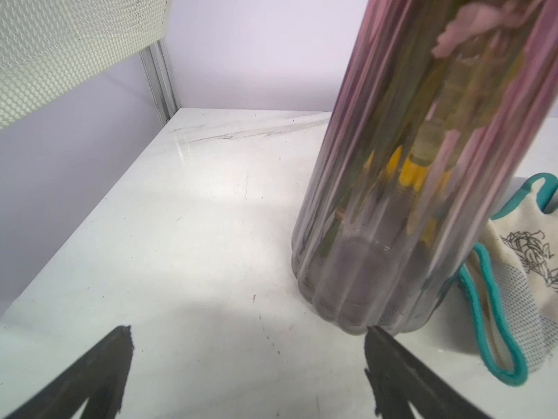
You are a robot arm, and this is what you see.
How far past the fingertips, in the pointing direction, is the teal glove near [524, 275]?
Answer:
6.0 cm.
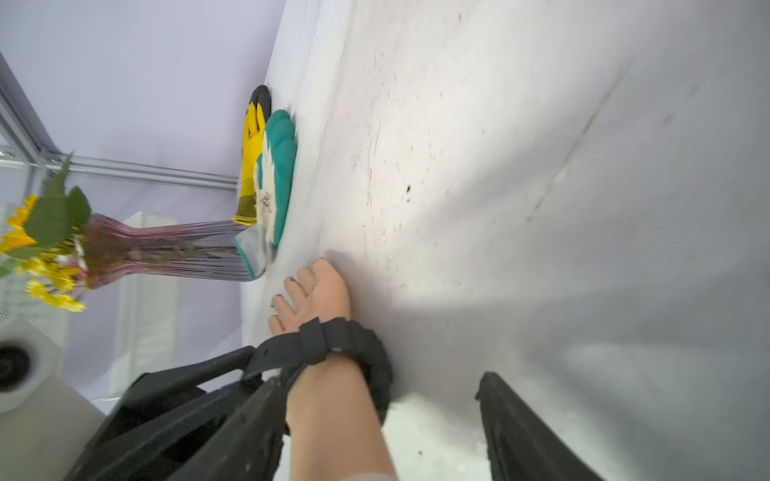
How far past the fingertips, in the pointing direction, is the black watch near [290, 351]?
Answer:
4.2 cm.
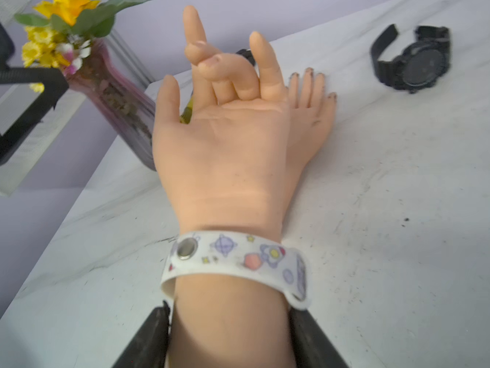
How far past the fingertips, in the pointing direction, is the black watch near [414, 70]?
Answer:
23.7 cm.
